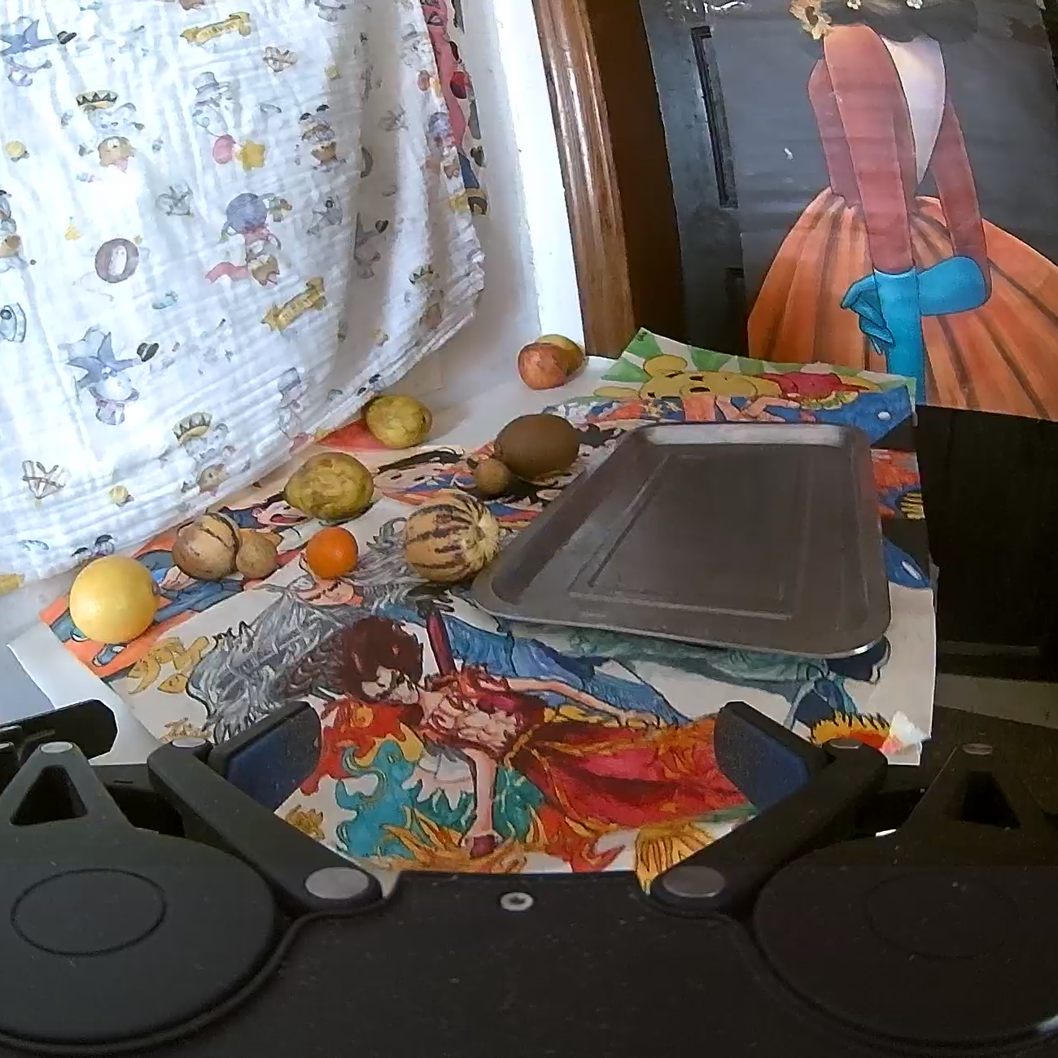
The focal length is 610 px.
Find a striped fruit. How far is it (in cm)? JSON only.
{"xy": [453, 534], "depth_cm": 32.0}
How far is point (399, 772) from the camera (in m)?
0.217
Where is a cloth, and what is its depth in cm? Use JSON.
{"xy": [155, 240], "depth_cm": 35.1}
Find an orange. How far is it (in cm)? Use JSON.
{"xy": [331, 553], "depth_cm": 35.8}
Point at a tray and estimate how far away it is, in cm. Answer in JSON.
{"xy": [715, 534], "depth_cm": 35.0}
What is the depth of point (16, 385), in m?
0.301
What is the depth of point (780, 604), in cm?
27.6
